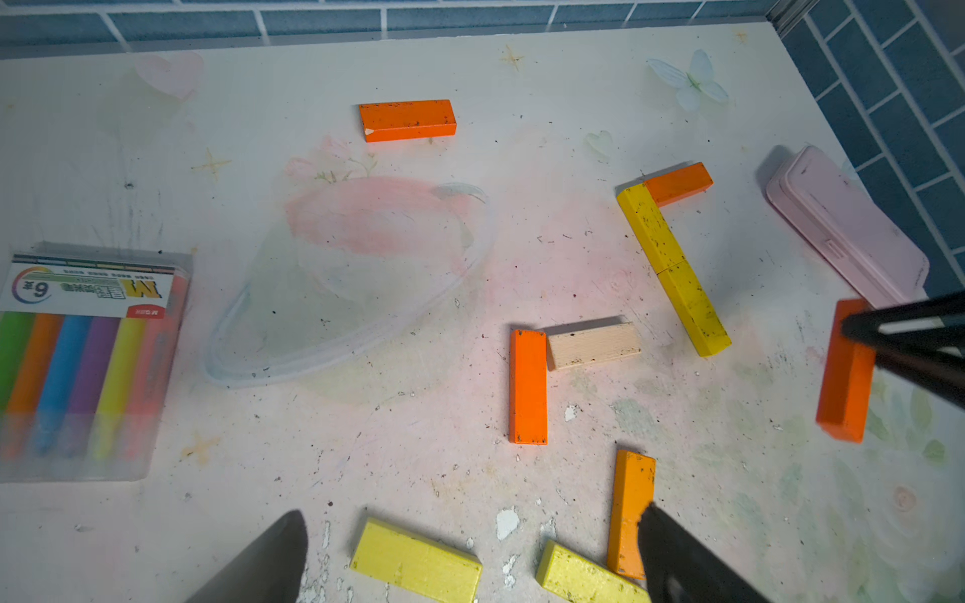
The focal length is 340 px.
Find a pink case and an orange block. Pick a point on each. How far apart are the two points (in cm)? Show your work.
Pink case: pixel (826, 206), depth ≈ 38.5 cm
Orange block: pixel (527, 342), depth ≈ 29.1 cm
Offset in the image plane ≈ 38.2 cm
Depth offset = 38.5 − 29.1 = 9.4 cm
Distance = √(offset in the image plane² + depth offset²) = √(38.2² + 9.4²) = 39.3 cm
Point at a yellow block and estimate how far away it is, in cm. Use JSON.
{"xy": [397, 556], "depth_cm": 23.5}
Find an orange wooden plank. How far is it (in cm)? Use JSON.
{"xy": [846, 388], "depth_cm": 21.5}
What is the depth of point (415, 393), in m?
0.276
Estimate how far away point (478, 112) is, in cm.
35.8
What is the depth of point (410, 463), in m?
0.263
